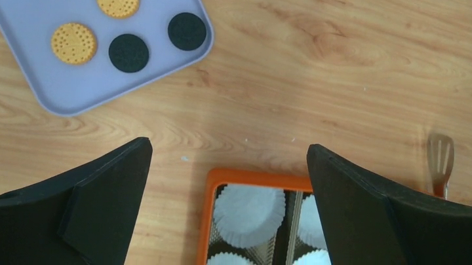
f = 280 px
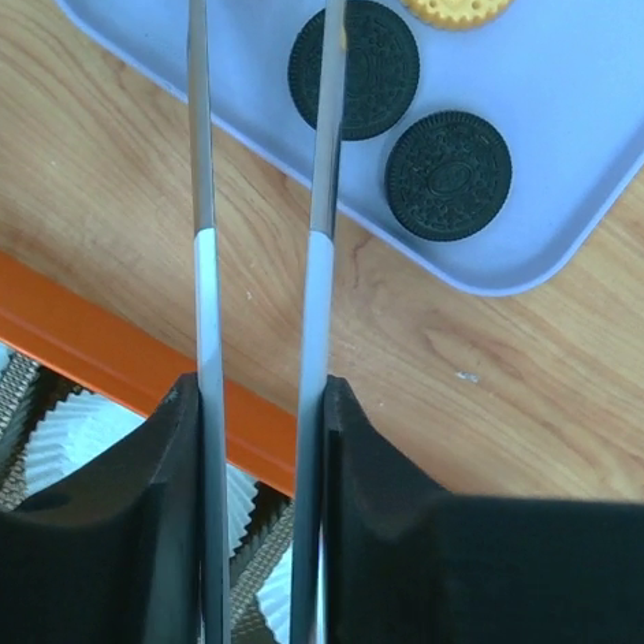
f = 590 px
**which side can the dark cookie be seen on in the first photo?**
Left.

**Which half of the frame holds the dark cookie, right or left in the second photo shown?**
Right.

